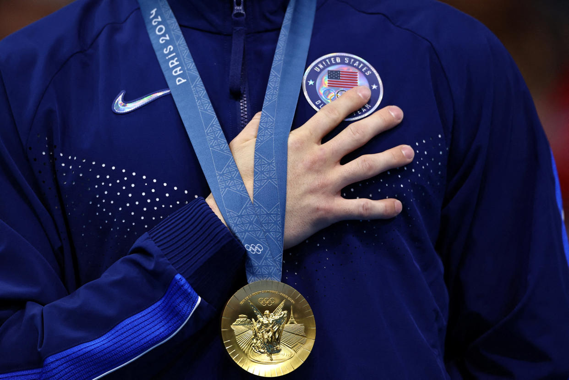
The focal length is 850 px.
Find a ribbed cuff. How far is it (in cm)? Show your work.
Location: (201, 250)
Edges: (175, 212), (230, 294)
Size in pixels = √((230 - 175)² + (294 - 212)²) = 99 px
True size ≈ 8.7 cm
Depth = focal length × true size / size in pixels = 850 × 8.7 / 99 = 74.7 cm
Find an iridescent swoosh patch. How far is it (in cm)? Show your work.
Location: (135, 102)
Edges: (112, 107), (169, 91)
Size in pixels = √((169 - 112)² + (107 - 91)²) = 59 px
True size ≈ 5.6 cm
Depth = focal length × true size / size in pixels = 850 × 5.6 / 59 = 80.7 cm
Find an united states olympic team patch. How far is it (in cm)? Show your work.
Location: (341, 81)
Edges: (303, 76), (383, 87)
Size in pixels = √((383 - 303)² + (87 - 76)²) = 81 px
True size ≈ 7.7 cm
Depth = focal length × true size / size in pixels = 850 × 7.7 / 81 = 80.8 cm
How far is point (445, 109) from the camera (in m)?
0.830
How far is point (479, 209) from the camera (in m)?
0.860
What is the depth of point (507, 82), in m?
0.856
